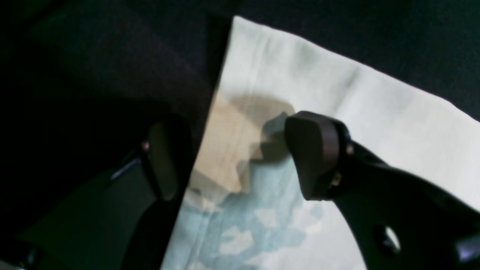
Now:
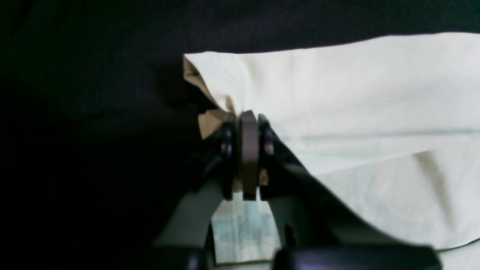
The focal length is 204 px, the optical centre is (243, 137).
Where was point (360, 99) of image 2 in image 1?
out of view
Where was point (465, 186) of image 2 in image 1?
out of view
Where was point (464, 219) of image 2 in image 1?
out of view
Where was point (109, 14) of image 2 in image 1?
[62, 133]
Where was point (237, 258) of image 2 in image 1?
out of view
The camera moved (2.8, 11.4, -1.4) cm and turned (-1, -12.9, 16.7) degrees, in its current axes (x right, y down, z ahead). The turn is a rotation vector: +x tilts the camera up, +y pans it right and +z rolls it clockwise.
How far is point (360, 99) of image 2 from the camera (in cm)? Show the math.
Same point in image 1: out of view, so can't triangulate
Depth ≈ 13.5 cm
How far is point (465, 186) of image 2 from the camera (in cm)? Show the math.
Same point in image 1: out of view, so can't triangulate
Depth ≈ 13.8 cm
